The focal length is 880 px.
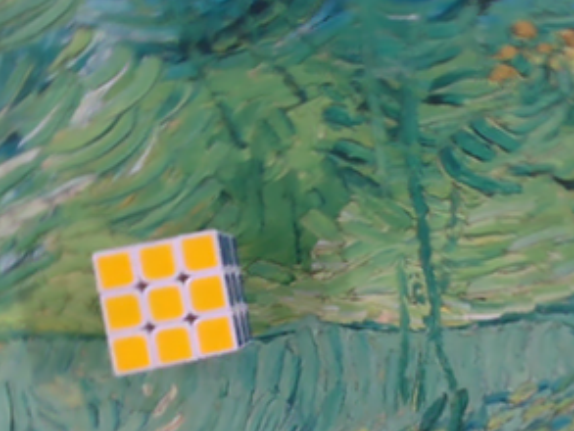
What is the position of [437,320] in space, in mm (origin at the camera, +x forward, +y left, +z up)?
(439, -76, -53)

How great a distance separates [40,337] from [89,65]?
138 millimetres

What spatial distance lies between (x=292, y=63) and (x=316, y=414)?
177 mm

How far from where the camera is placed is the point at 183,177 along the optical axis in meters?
0.452

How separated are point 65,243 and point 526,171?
0.766 feet

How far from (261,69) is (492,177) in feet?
0.421

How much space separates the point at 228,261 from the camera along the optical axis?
1.368ft

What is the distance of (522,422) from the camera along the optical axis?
0.432 m

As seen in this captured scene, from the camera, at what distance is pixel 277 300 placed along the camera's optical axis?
44.6cm

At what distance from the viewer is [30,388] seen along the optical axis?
45.3 centimetres

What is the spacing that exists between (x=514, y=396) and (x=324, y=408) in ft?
0.316

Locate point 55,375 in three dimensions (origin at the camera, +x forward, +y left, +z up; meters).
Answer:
(0.452, 0.114, -0.080)

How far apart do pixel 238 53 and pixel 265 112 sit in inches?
1.27

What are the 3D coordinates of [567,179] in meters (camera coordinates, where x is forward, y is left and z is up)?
(0.437, -0.141, 0.019)

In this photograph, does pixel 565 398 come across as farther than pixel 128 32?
No

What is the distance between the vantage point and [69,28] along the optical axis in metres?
0.462

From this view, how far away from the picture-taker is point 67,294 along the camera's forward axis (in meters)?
0.454

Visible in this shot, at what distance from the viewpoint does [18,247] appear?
0.458 metres

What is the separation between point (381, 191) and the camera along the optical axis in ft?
1.460
